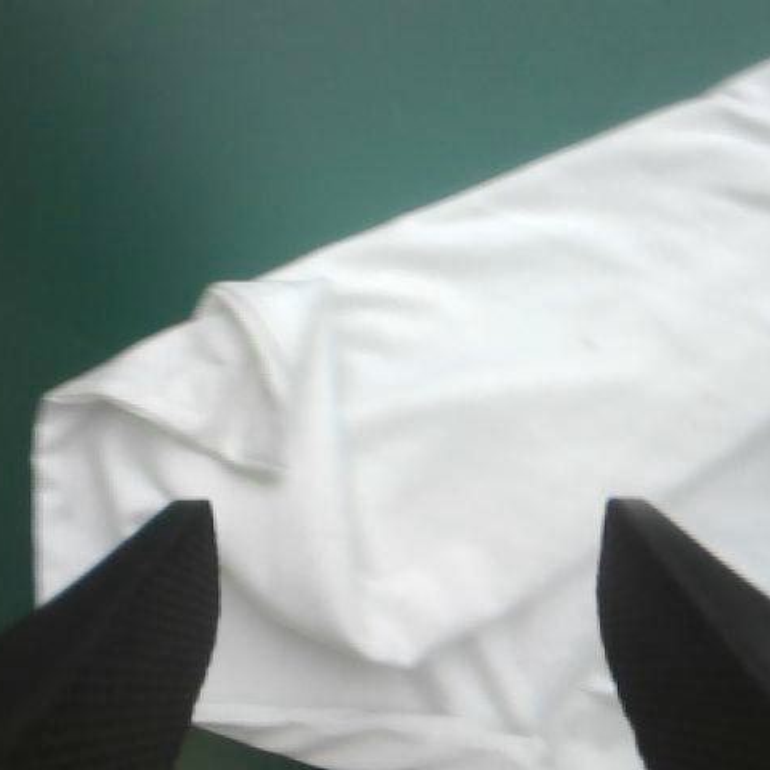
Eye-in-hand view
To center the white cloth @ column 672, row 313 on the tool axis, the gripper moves 108 millimetres to the right and 30 millimetres down.
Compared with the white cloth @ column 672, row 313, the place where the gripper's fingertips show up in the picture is lower.
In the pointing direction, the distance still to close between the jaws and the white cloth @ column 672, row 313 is 204 millimetres.
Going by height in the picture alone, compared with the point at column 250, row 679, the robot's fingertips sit higher.
